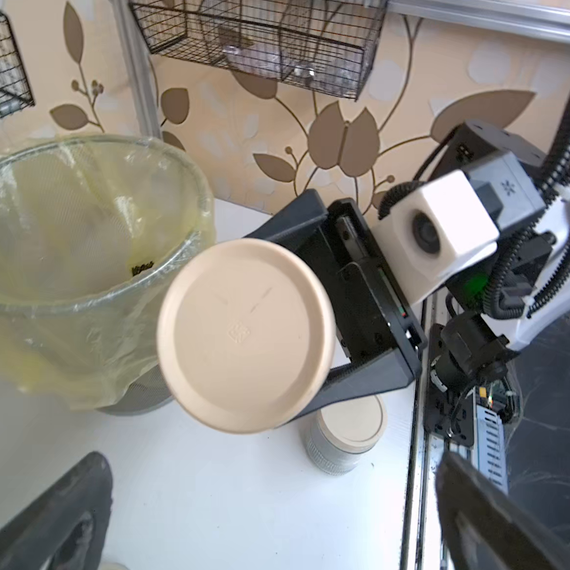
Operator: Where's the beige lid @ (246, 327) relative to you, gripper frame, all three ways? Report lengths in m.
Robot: 0.012 m to the left, 0.005 m up, 0.061 m forward.
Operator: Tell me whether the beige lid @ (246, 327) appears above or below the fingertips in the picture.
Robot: Above.
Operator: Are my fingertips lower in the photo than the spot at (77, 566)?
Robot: No.
